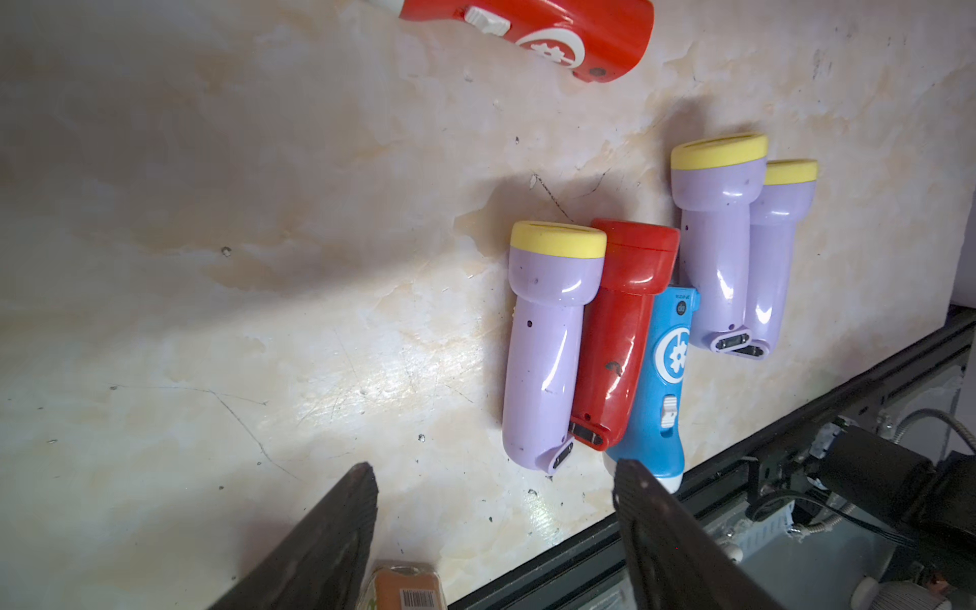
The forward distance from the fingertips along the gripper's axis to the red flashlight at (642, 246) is 3.7 in.
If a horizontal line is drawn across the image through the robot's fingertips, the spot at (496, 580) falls below it.
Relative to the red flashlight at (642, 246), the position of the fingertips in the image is lower.
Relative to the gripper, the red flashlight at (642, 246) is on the right.
